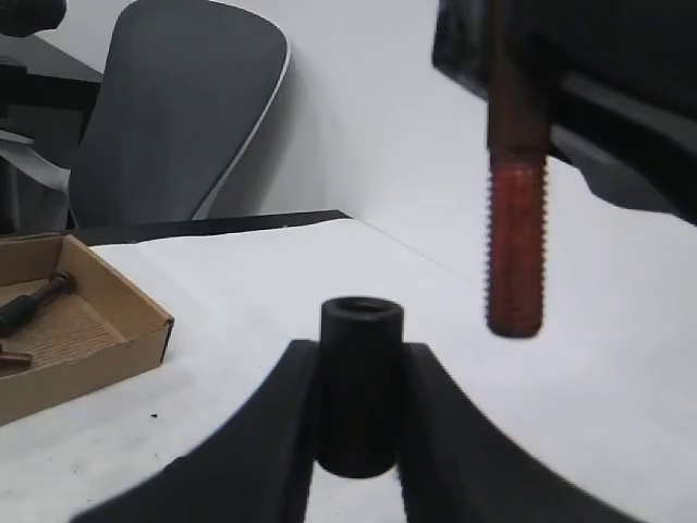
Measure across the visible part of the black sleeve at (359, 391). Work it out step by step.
Real size ≈ 3.6 cm
Edge pixels: (359, 296), (359, 478)
Size in pixels = 478 - 296 = 182 px
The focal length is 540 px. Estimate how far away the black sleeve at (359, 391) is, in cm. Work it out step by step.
Distance from the camera = focal length × real size / size in pixels = 540 × 3.6 / 182 = 10.7 cm
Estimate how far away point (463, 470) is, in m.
0.07
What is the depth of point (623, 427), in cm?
51.0
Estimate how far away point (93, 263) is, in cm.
45.1
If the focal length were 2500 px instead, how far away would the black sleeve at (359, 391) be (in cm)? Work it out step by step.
Distance from the camera = focal length × real size / size in pixels = 2500 × 3.6 / 182 = 49.5 cm
